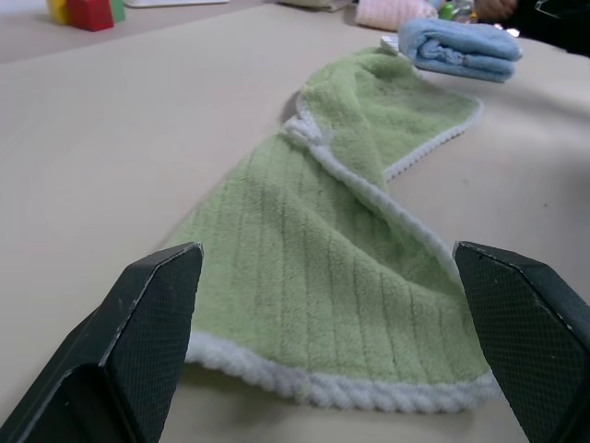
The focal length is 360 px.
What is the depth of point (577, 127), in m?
0.38
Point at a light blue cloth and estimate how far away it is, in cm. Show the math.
Position in the image: (460, 46)
Edge pixels: (398, 39), (521, 57)
Apparent size = √((521 − 398)² + (57 − 39)²) = 124 px
Physical size ≈ 16.9 cm
Depth = focal length × physical size / apparent size = 360 × 16.9 / 124 = 49.1 cm
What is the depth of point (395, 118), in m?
0.33
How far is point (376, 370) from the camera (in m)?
0.14
